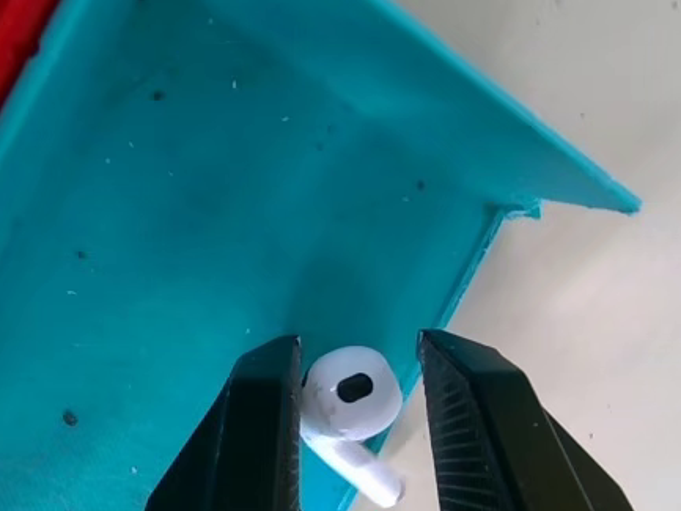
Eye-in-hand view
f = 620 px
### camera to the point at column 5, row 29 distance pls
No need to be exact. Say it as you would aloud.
seventy-seven millimetres

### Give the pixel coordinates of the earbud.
column 351, row 392

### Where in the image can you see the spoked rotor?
no spoked rotor in view

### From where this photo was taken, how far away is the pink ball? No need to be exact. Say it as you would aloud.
not visible

